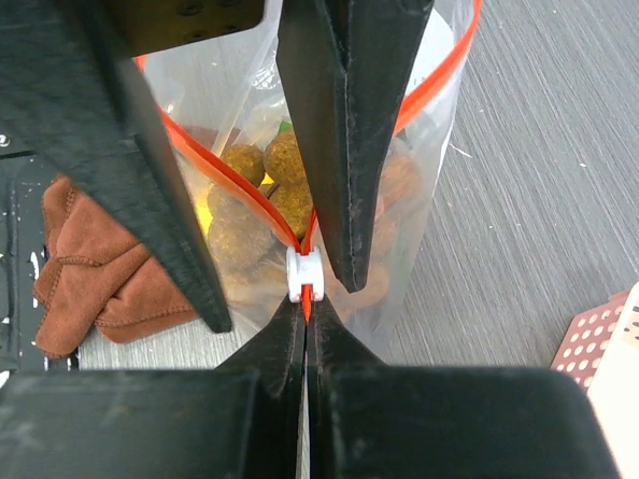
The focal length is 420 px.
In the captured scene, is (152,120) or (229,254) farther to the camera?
(229,254)

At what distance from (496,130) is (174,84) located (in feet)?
1.09

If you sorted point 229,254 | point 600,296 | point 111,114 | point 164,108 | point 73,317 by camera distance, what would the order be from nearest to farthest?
point 111,114
point 229,254
point 73,317
point 600,296
point 164,108

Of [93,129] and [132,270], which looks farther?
[132,270]

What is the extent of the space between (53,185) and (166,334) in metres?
0.17

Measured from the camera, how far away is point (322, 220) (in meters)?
0.12

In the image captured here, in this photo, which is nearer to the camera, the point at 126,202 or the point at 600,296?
the point at 126,202

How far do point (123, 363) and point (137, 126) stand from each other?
32.0cm

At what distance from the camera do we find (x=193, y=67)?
44.2cm

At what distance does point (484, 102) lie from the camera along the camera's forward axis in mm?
444

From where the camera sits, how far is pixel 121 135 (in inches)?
2.64

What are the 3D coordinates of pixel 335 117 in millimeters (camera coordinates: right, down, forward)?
(3, -24, 84)

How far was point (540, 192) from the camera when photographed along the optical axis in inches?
16.13

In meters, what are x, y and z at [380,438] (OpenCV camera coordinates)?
(0.004, 0.015, 0.031)

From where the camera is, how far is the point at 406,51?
7.7 cm

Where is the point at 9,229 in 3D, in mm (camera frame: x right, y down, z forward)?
(-277, -9, 369)

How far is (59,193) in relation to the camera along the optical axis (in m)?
0.36

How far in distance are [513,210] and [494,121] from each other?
100mm

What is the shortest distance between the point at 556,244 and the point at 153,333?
36.6cm

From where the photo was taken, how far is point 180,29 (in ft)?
0.36

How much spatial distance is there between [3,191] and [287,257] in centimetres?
38.4

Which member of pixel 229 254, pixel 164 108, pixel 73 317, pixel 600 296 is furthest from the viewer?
pixel 164 108

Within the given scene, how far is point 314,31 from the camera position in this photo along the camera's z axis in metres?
0.08
